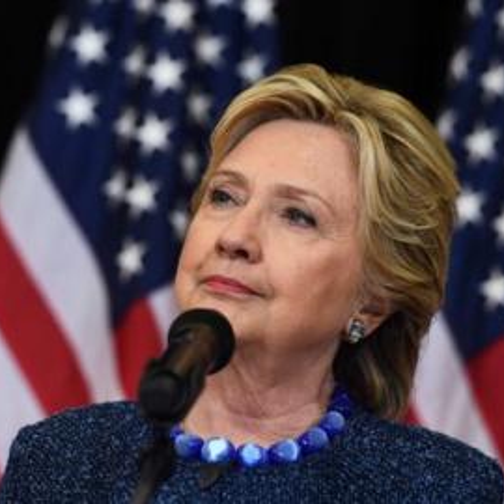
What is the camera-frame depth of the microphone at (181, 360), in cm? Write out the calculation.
Opposite edges: (217, 311), (154, 423)
True size across the view ≈ 12.9 cm
Size in pixels = √((217 - 154)² + (423 - 311)²) = 129 px
Focal length ≈ 2870 px
Depth = focal length · true size / size in pixels = 2870 · 12.9 / 129 = 287.0 cm
